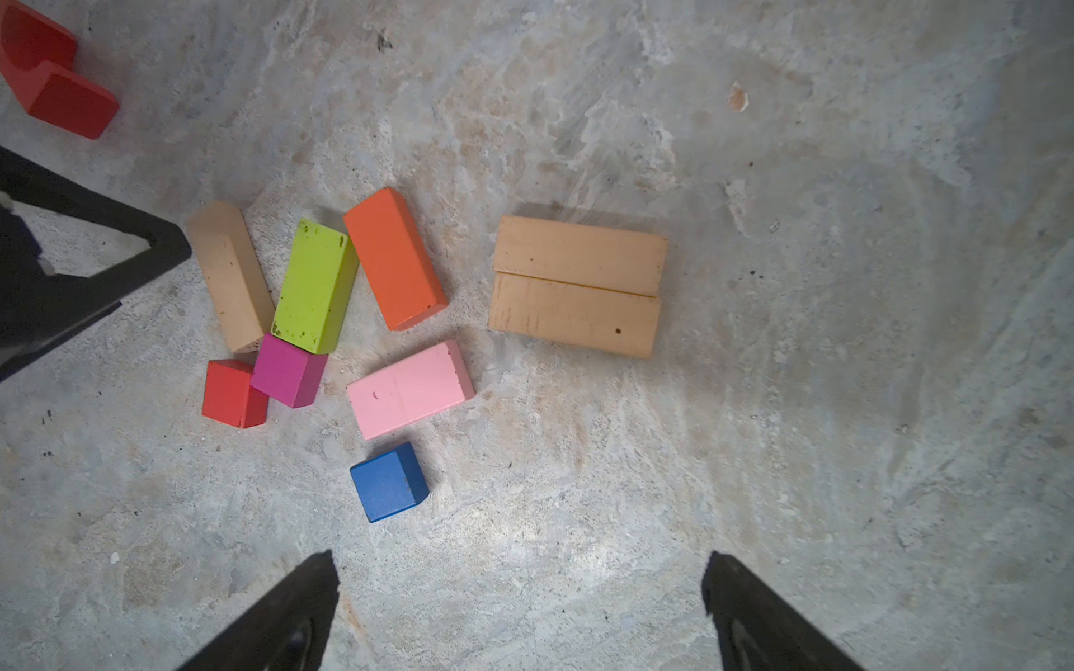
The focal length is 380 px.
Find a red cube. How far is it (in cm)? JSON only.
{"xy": [232, 403], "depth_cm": 20.9}
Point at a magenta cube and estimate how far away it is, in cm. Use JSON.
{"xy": [288, 371], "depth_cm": 20.1}
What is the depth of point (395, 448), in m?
0.192
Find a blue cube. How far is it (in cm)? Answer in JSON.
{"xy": [389, 481], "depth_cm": 19.2}
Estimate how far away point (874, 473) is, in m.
0.161
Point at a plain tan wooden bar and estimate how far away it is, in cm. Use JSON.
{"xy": [218, 234], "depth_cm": 20.6}
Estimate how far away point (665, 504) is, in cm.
17.9
